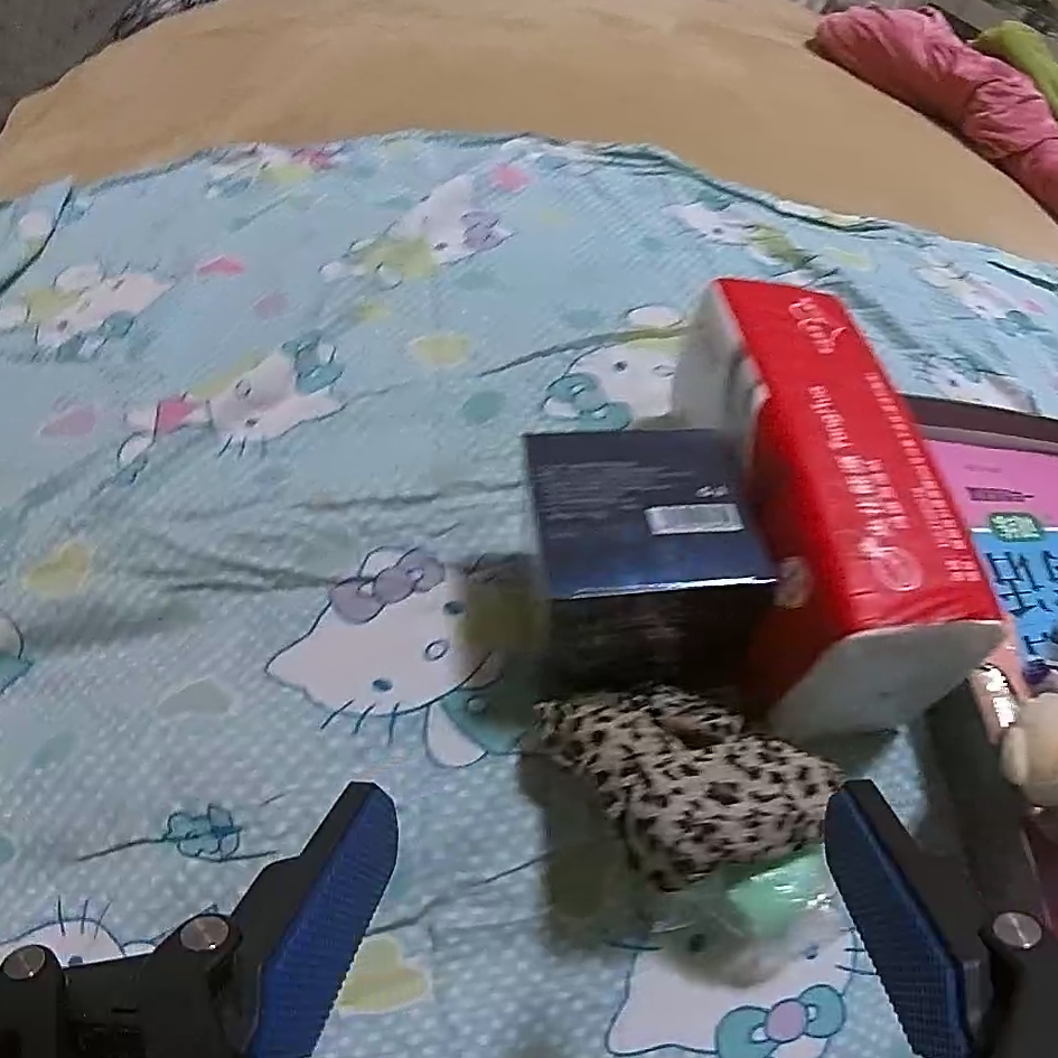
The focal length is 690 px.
In reality, the dark box is 0.072 metres wide.
Comparing how far the cartoon-cat sheet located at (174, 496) and the red tissue pack are from the camera, the nearer is the red tissue pack.
From where the picture was taken, the dark box is about 0.216 metres away.
The distance from the dark box located at (646, 542) to the red tissue pack located at (846, 496) is 0.067 metres.
